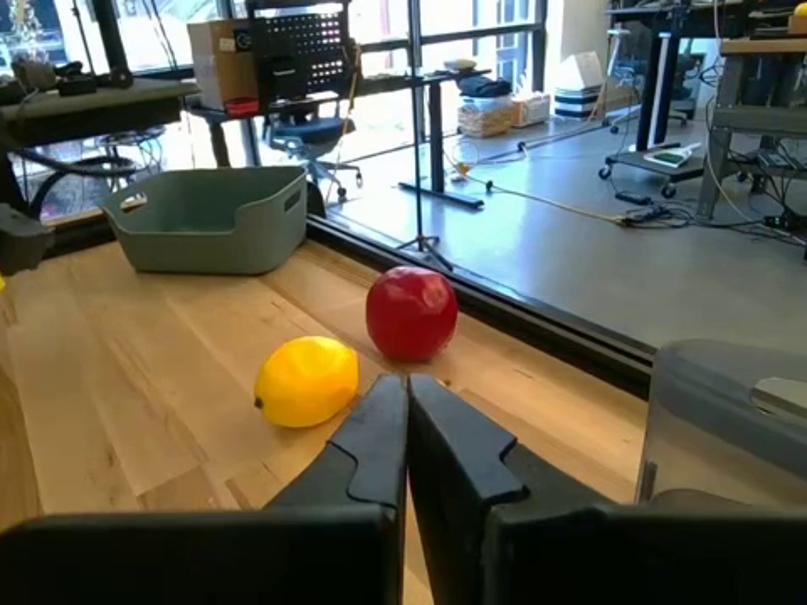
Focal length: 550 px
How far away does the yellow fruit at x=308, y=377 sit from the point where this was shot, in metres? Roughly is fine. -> Estimated at 0.32 m.
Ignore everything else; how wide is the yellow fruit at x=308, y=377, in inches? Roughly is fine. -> The yellow fruit at x=308, y=377: about 2 in.
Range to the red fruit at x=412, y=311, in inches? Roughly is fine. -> About 14 in.
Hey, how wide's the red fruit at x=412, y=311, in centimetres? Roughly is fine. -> 6 cm
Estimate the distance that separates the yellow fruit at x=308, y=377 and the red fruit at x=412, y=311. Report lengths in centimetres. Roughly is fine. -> They're about 9 cm apart.
